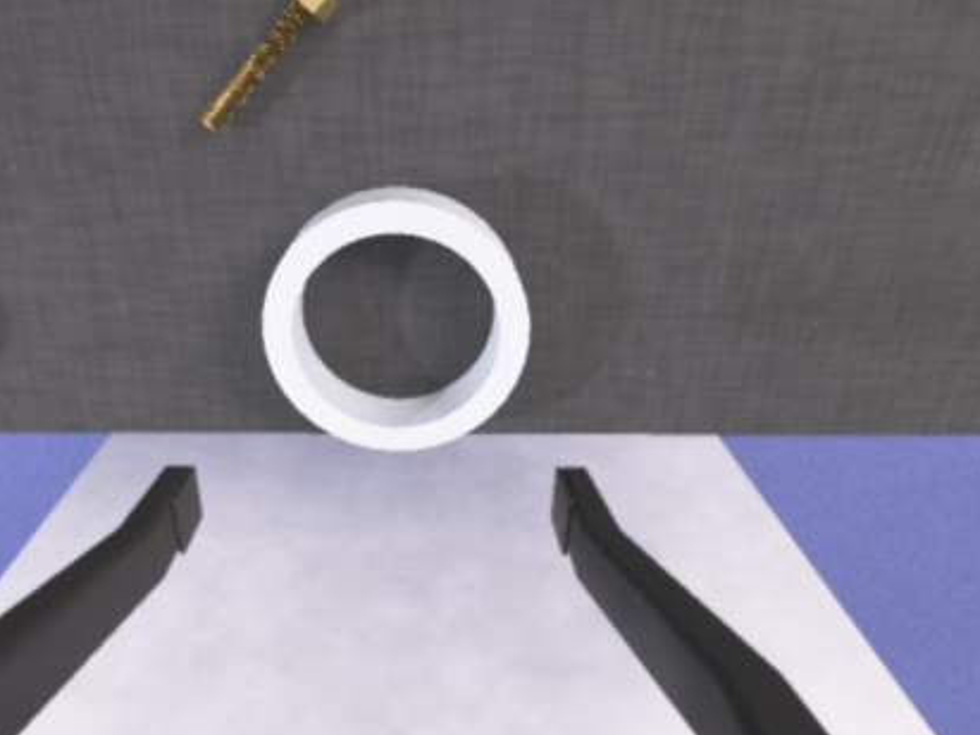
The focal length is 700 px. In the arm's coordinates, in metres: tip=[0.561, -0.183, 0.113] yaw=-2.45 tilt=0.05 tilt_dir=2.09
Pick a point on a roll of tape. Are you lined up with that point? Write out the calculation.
Roll of tape: at (375, 411)
Going straight down, the gripper lands at: (391, 338)
Offset right in the image ≈ -0.007 m
Offset up in the image ≈ -0.026 m
Image right, in the arm's axes = (cos(yaw), sin(yaw)) = (cos(-2.45), sin(-2.45)) = (-0.770, -0.638)
Image up, in the arm's axes = (-sin(yaw), cos(yaw)) = (0.638, -0.770)
Move = offset right × image right + offset up × image up = -0.007 × (-0.770, -0.638) + (-0.026) × (0.638, -0.770) = (-0.011, 0.024) m
New position = tip + move = (0.561, -0.183) + (-0.011, 0.024) = (0.550, -0.159) m
Distance to move = √((-0.011)² + 0.024²) = 0.026 m
Lined up (within 0.02 m)? 0.026 ≥ 0.02, so no
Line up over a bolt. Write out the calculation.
Bolt: at (270, 46)
Going straight down, the gripper lands at: (391, 338)
Offset right in the image ≈ -0.037 m
Offset up in the image ≈ 0.103 m
Image right, in the arm's axes = (cos(yaw), sin(yaw)) = (cos(-2.45), sin(-2.45)) = (-0.770, -0.638)
Image up, in the arm's axes = (-sin(yaw), cos(yaw)) = (0.638, -0.770)
Move = offset right × image right + offset up × image up = -0.037 × (-0.770, -0.638) + 0.103 × (0.638, -0.770) = (0.094, -0.056) m
New position = tip + move = (0.561, -0.183) + (0.094, -0.056) = (0.655, -0.239) m
Distance to move = √(0.094² + (-0.056)²) = 0.109 m
Lined up already (within 0.02 m)? 0.109 ≥ 0.02, so no
